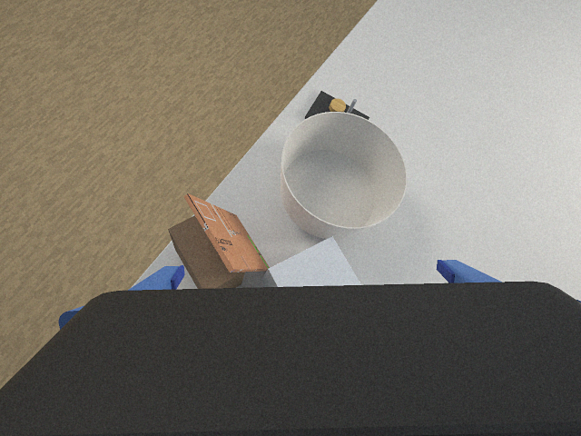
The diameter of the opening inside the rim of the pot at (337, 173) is 7.2 in.
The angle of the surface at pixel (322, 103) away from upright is 90 deg.
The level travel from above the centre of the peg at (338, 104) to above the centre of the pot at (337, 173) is 6.4 in.
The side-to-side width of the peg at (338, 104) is 1.1 in.
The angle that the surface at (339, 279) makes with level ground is 0 deg.
